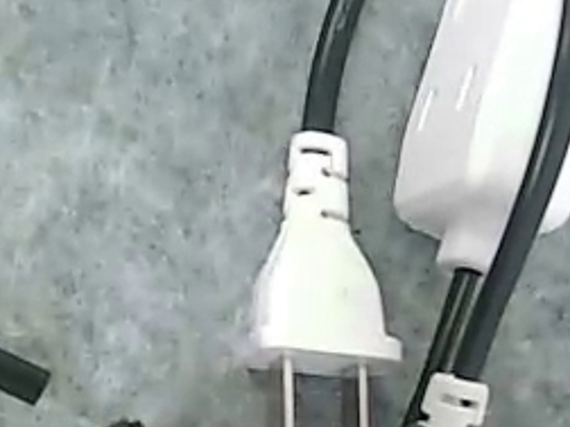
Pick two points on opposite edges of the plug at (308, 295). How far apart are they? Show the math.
Physical size: about 2.0 cm
Edges: (252, 295), (381, 295)
Apparent size = 381 - 252 = 129 px
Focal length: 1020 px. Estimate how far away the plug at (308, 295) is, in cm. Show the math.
Distance from the camera = focal length * physical size / apparent size = 1020 * 2.0 / 129 = 15.8 cm
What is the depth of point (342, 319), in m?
0.149
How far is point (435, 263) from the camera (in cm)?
16.7
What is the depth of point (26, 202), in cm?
14.8
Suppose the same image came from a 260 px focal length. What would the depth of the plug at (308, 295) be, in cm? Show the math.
Distance from the camera = focal length * physical size / apparent size = 260 * 2.0 / 129 = 4.0 cm
